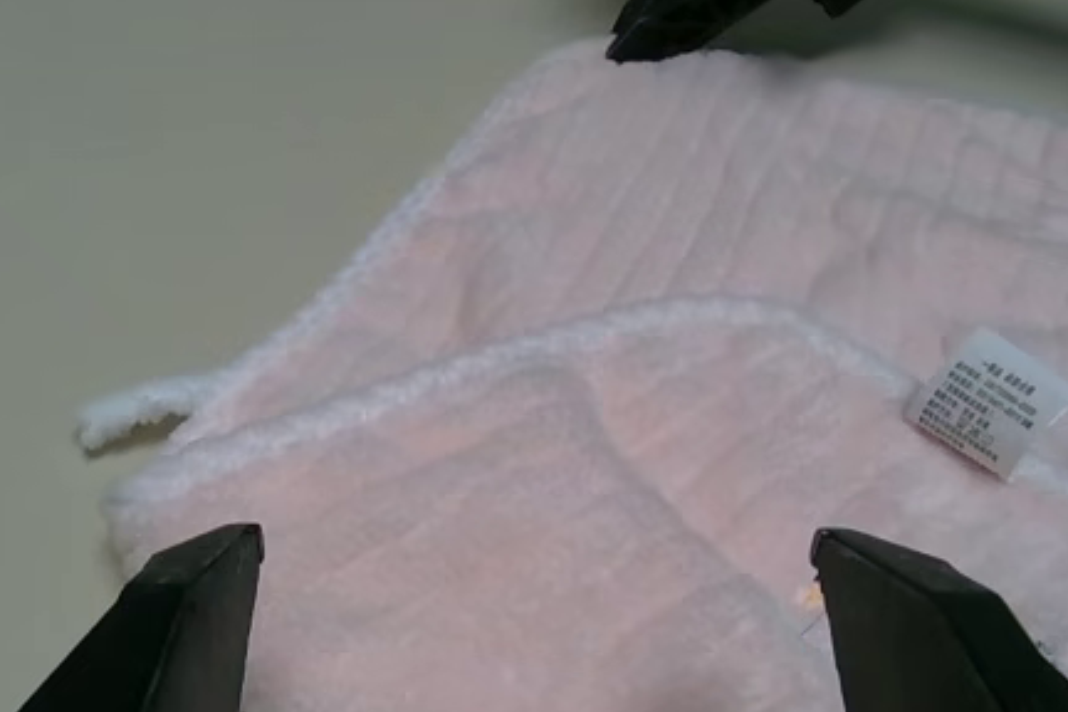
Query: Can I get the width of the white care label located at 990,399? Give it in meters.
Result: about 0.03 meters
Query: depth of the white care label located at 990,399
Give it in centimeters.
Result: about 23 centimeters
